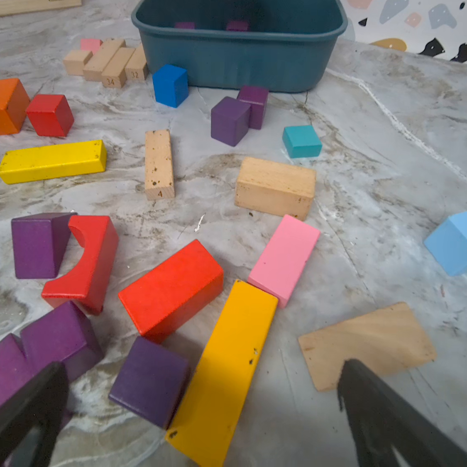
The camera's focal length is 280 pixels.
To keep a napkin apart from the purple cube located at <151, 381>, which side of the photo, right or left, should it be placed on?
Right.
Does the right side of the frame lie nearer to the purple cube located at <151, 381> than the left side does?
No.
